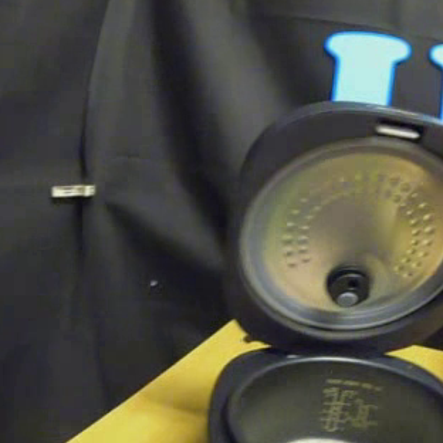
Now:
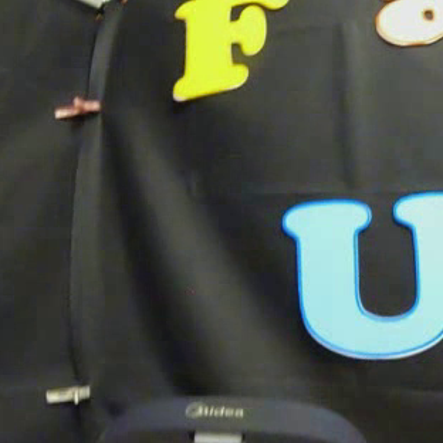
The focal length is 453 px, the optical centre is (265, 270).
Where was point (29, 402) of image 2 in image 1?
[33, 196]
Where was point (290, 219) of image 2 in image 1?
[334, 42]
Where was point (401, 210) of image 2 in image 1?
[437, 54]
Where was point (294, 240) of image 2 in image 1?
[335, 59]
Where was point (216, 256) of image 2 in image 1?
[252, 69]
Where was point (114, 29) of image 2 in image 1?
out of view
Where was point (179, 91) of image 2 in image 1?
out of view
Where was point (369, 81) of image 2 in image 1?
out of view
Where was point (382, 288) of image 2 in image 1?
hidden
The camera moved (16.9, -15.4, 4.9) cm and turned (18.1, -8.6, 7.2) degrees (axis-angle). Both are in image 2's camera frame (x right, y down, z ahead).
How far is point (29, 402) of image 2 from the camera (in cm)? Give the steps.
Match in image 1: (33, 196)
Lens distortion: too large to triangulate
Depth: about 84.9 cm
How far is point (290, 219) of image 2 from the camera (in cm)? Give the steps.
Match in image 1: (334, 42)
Lens distortion: too large to triangulate
Depth: about 86.0 cm
